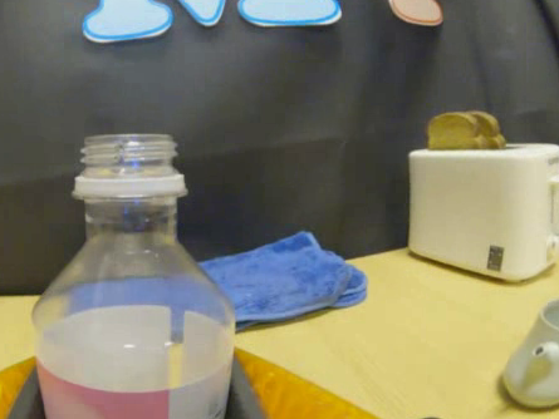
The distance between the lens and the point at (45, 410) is 9.8 centimeters.
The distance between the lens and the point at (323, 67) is 56.4 centimeters.
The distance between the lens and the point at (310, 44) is 55.3 centimeters.
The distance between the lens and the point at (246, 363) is 13.3 centimeters.
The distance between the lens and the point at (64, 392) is 9.0 centimeters.
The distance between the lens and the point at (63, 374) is 9.0 centimeters.
